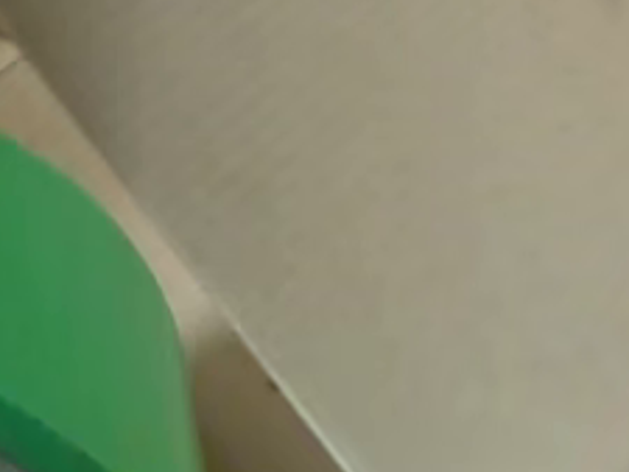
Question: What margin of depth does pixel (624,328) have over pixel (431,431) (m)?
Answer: 0.025 m.

